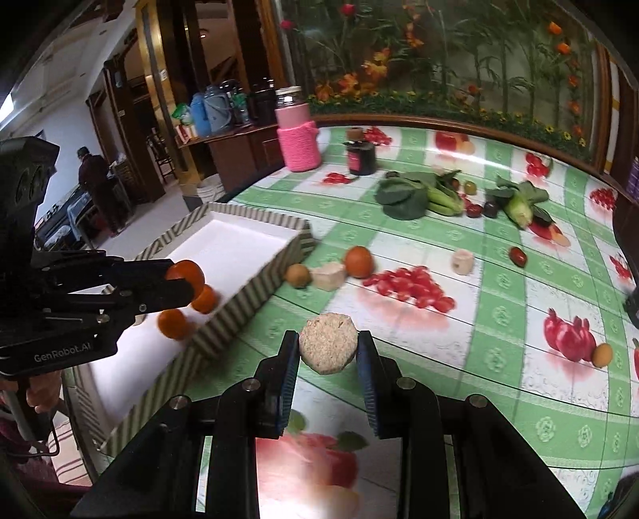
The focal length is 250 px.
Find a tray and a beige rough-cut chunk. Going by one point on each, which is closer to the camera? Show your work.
Tray: pixel (256, 296), depth: about 22.8 cm
Beige rough-cut chunk: pixel (328, 347), depth: about 10.7 cm
Comparison: 10.7 < 22.8
Closer to the camera: beige rough-cut chunk
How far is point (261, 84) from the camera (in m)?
1.188
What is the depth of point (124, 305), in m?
0.093
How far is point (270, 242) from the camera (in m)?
0.311
